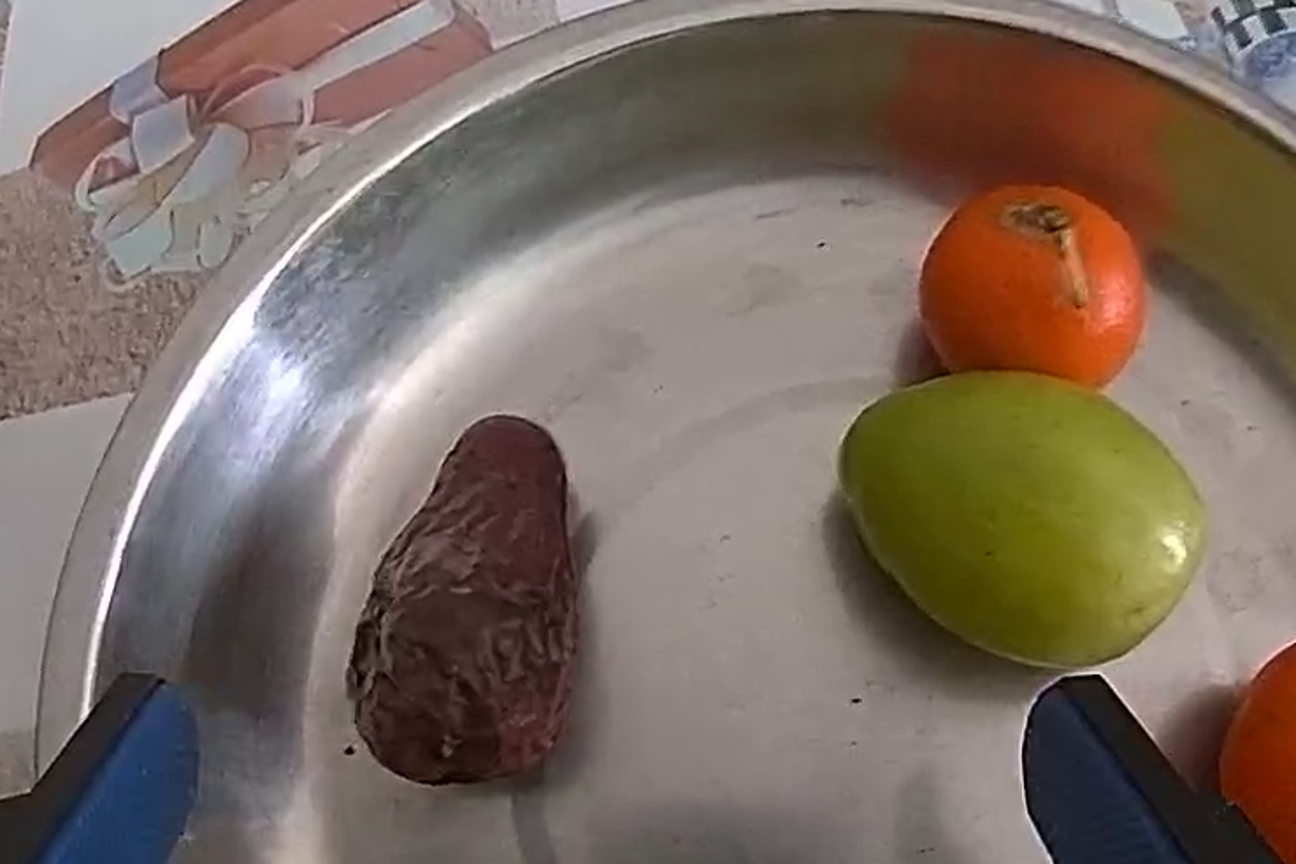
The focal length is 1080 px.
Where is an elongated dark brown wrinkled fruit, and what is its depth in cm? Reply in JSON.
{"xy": [466, 643], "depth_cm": 13.1}
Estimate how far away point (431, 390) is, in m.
0.177
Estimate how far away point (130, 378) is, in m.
0.191
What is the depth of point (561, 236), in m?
0.182
